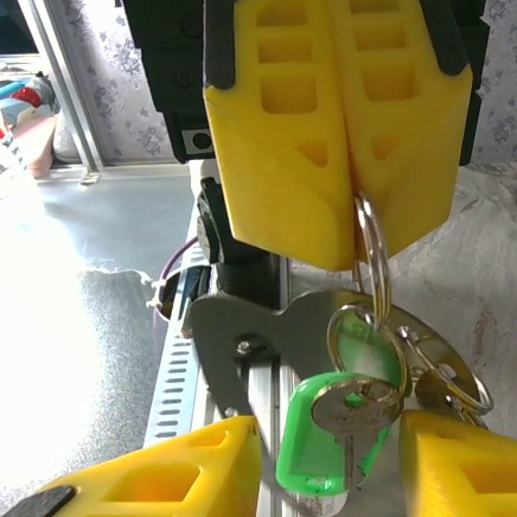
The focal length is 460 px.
The side offset from the fingertips to the small green tag @ x=313, y=450 works out to 3 millimeters left.
The side offset from the fingertips to the keys @ x=353, y=407 works out to 4 millimeters right.
